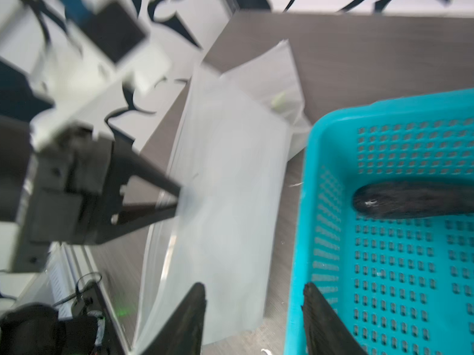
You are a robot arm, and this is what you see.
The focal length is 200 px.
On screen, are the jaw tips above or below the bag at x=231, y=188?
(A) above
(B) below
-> (B) below
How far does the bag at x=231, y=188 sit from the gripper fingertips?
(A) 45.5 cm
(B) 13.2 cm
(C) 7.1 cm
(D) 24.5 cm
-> (B) 13.2 cm
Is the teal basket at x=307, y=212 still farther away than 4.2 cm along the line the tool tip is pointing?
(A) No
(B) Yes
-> (B) Yes
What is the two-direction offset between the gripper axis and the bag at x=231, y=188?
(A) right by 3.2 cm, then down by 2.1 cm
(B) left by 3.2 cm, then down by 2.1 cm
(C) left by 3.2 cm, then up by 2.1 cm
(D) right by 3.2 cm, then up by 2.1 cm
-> (B) left by 3.2 cm, then down by 2.1 cm
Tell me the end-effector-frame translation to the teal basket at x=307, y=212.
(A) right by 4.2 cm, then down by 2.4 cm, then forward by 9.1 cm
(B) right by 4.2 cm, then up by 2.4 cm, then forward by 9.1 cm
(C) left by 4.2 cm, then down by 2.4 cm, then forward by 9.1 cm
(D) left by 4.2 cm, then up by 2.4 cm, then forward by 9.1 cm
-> (A) right by 4.2 cm, then down by 2.4 cm, then forward by 9.1 cm
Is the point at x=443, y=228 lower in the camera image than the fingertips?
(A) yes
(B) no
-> (B) no
